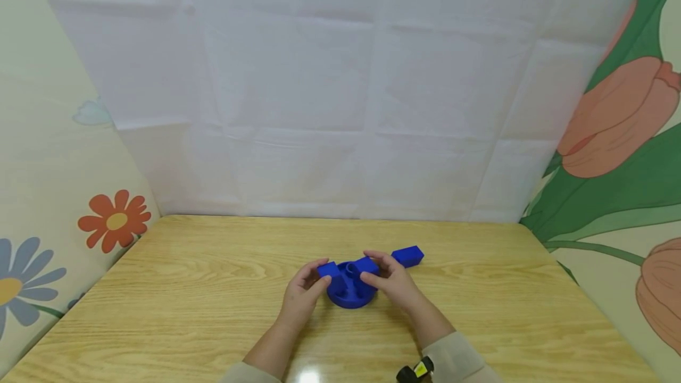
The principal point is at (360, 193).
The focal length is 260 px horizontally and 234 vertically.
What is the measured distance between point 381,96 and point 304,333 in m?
0.518

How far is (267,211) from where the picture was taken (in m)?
0.684

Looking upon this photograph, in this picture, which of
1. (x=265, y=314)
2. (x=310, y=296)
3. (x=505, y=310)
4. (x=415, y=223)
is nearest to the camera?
(x=310, y=296)

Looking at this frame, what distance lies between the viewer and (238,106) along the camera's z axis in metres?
0.537

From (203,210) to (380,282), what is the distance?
20.46 inches

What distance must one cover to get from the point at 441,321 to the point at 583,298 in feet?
1.250

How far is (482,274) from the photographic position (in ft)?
1.944

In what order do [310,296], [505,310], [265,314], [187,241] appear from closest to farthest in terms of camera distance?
[310,296], [265,314], [505,310], [187,241]

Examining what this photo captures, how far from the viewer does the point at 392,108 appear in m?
0.559

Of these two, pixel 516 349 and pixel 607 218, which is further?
pixel 607 218

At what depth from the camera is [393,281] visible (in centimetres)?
44.9

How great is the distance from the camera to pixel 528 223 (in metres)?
0.735

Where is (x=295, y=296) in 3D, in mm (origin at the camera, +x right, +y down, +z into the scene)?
(-105, 185, 419)

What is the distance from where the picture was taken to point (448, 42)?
49.0 centimetres

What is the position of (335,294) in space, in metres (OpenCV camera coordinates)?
(-0.049, 0.217, 0.500)

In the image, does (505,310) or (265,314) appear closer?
(265,314)

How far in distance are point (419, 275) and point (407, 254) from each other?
0.057 meters

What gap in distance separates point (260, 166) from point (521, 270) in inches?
26.28

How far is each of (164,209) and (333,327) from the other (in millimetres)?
550

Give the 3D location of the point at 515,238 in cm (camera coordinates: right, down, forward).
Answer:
(41.5, 13.6, 69.4)

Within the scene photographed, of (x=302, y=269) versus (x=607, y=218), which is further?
(x=607, y=218)

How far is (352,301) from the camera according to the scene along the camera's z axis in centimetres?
49.5

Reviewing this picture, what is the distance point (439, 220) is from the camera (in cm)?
74.3
